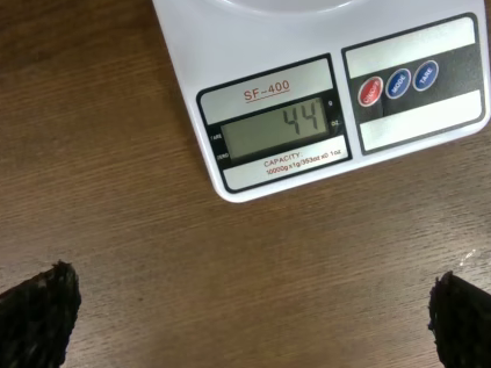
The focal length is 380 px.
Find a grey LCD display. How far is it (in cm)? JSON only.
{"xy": [293, 123], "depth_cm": 19.1}
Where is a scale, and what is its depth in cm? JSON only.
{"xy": [326, 41], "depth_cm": 18.1}
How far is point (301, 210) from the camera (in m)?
0.218
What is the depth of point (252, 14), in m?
0.167
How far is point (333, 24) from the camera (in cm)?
17.9
